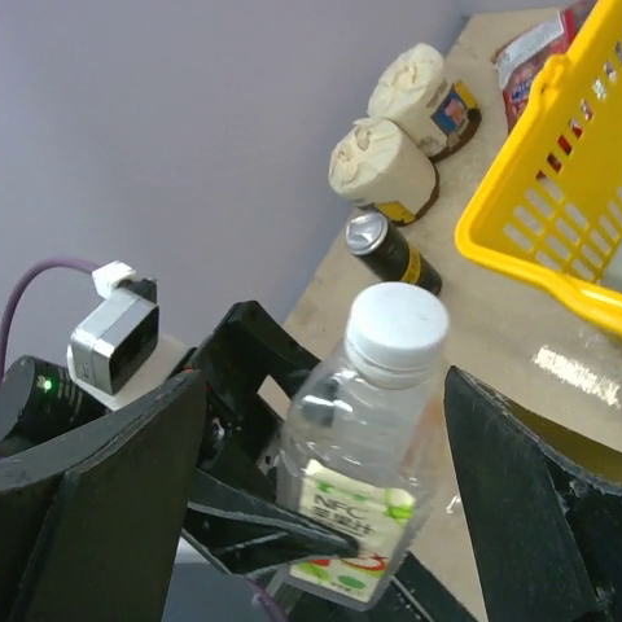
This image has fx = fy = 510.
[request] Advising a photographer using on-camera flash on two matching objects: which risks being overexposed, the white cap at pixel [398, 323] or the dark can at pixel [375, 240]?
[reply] the white cap
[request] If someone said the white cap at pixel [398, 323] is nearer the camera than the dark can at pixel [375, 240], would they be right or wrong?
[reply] right
